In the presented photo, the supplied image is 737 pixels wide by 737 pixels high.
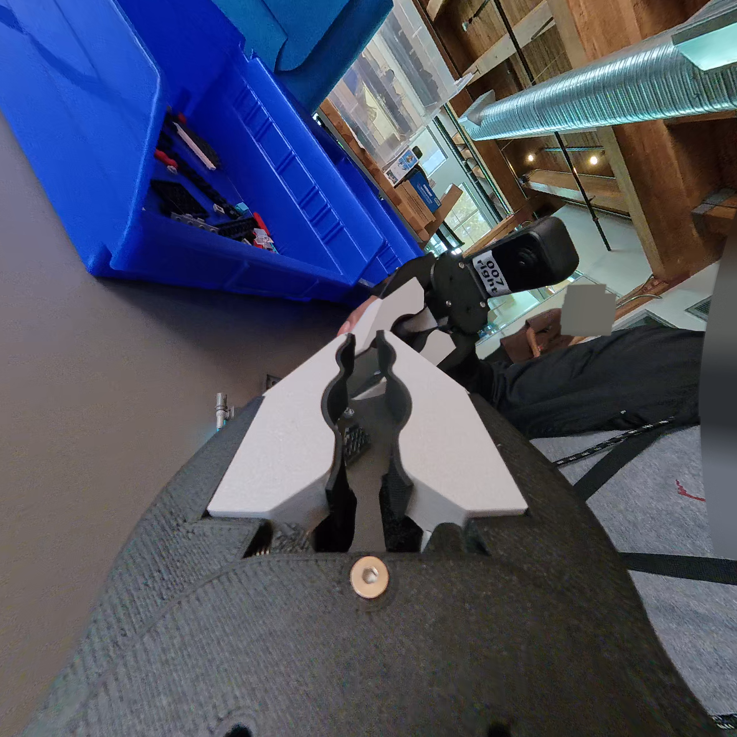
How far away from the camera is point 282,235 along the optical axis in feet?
1.08

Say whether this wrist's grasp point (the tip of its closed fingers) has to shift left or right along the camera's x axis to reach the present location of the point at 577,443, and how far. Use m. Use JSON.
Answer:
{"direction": "right", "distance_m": 0.231}

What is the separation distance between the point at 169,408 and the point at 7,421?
0.05 m

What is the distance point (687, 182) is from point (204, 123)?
4709mm

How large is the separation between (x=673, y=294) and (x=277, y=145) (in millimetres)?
5007

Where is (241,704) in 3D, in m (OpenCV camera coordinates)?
(-0.016, 0.042, 0.039)

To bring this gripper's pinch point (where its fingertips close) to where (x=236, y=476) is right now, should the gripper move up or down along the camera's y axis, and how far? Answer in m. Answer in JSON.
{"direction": "down", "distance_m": 0.041}

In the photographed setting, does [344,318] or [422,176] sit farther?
[422,176]

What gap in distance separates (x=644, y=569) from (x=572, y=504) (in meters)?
0.28

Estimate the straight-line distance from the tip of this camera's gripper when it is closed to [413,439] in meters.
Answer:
0.08

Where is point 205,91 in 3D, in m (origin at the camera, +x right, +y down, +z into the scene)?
(-0.180, -0.305, 0.341)

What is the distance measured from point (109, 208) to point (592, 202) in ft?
19.95

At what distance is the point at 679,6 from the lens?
2.48 m

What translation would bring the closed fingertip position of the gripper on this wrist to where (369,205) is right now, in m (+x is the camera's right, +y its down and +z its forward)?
(0.001, -0.261, 0.372)

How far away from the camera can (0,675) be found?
0.255ft

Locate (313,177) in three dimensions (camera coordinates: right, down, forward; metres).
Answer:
(-0.055, -0.193, 0.312)

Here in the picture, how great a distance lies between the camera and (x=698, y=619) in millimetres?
212

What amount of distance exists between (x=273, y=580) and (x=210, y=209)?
31.6 cm

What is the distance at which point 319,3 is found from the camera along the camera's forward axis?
366 mm

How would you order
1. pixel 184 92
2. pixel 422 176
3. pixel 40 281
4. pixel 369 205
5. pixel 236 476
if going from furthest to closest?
pixel 422 176 → pixel 369 205 → pixel 184 92 → pixel 40 281 → pixel 236 476

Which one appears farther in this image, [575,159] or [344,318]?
[575,159]

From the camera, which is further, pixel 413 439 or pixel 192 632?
pixel 413 439

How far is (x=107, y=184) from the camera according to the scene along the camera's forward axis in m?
0.13

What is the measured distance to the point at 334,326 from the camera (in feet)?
1.16

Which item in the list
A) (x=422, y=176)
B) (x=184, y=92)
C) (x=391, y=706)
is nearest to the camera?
(x=391, y=706)

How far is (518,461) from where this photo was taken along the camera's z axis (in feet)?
0.24

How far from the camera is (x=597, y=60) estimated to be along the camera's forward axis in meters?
2.41
